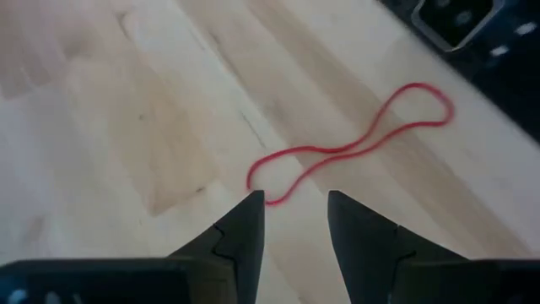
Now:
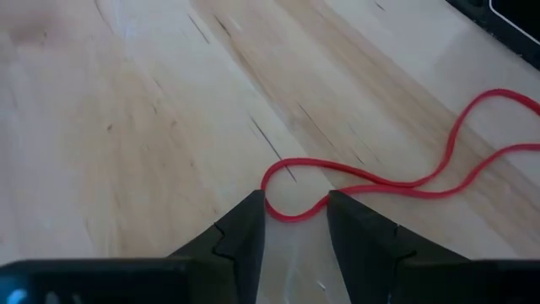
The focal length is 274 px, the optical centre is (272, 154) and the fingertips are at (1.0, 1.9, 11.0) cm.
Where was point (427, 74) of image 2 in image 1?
[368, 71]
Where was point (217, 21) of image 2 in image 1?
[209, 33]
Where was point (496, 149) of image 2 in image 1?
[405, 124]
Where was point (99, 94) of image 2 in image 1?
[131, 92]
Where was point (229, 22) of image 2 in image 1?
[219, 34]
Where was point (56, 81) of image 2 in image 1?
[100, 84]
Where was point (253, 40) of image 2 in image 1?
[238, 49]
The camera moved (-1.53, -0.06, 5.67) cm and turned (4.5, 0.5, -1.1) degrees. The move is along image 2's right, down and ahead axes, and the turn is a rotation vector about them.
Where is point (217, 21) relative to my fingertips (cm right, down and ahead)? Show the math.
Match in image 1: (209, 33)
Lens distortion: small
Corrected for the turn = (209, 33) rotated by (-4.5, -0.5, 1.1) degrees = (211, 57)
Shift in y = 57 - 21 = 36 px
Pixels from centre = 57 - 154 = -97 px
Depth = (focal length · move down - pixels from centre · move ahead) / shift = (274 · (-0.06) - (-97) · 5.67) / 36 = (-16.44 - (-549.99)) / 36 = 533.55 / 36 = 14.8 cm
Right of the camera = (x - centre x) · depth / focal length = (217 - 272) · 14.8 / 274 = -3.0 cm
Down from the camera = (y - centre y) · depth / focal length = (21 - 154) · 14.8 / 274 = -7.2 cm
Offset = (right, down, depth) - fingertips = (-3.0, -7.2, 14.8) - (1.0, 1.9, 11.0) = (-4.0, -9.1, 3.8) cm
If I closed now, would that point be between the fingertips? no
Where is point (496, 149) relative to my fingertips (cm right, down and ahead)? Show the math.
Match in image 1: (405, 124)
Lens distortion: small
Corrected for the turn = (405, 124) rotated by (-4.5, -0.5, 1.1) degrees = (402, 148)
Shift in x = 402 - 496 = -94 px
Pixels from centre = 402 - 272 = 130 px
Depth = (focal length · move right - pixels from centre · move ahead) / shift = (274 · (-1.53) - 130 · 5.67) / (-94) = (-419.22 - 737.1) / (-94) = -1156.32 / (-94) = 12.3 cm
Right of the camera ≈ 10.2 cm
Down from the camera ≈ -0.3 cm
Offset = (right, down, depth) - fingertips = (10.2, -0.3, 12.3) - (1.0, 1.9, 11.0) = (9.2, -2.2, 1.3) cm
If I closed now, would that point be between the fingertips? no
